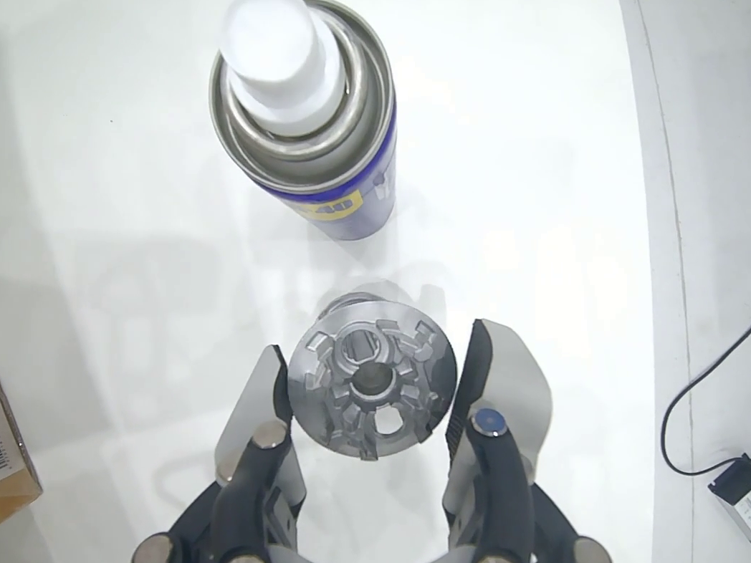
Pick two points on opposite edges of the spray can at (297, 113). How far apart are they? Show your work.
Actual size ~ 4.2 cm
Edge pixels: (211, 113), (395, 113)
Size in pixels = 395 - 211 = 184 px
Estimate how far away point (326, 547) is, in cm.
21.2
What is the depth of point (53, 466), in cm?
20.9
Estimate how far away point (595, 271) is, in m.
0.173
